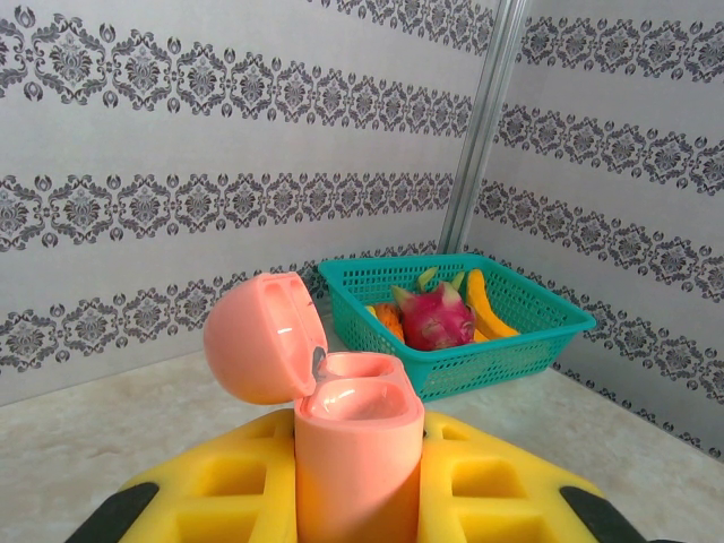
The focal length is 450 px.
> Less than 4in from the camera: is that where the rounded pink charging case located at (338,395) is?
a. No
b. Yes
b
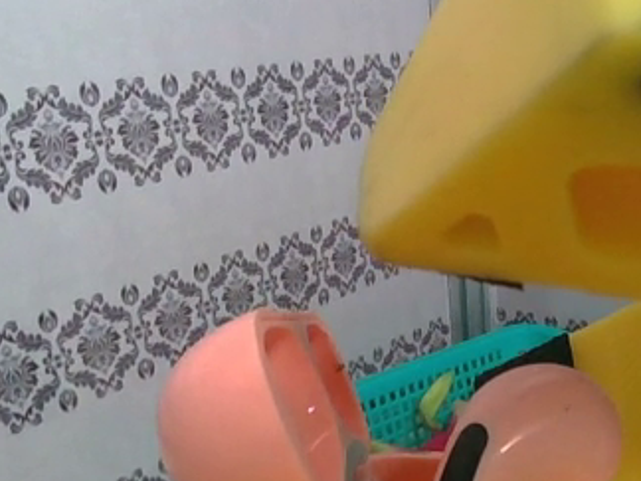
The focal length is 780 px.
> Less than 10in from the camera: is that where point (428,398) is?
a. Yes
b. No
b
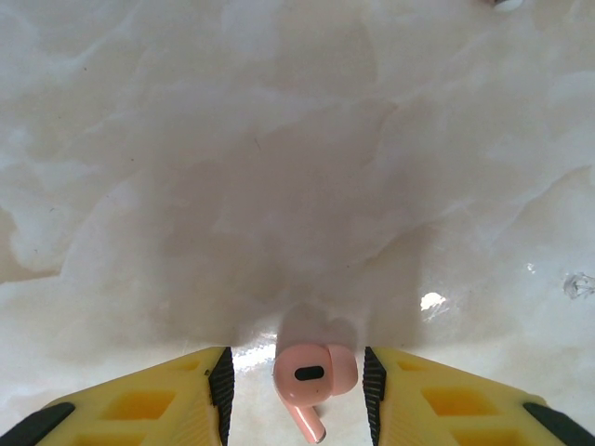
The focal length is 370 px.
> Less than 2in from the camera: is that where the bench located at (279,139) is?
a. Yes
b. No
b
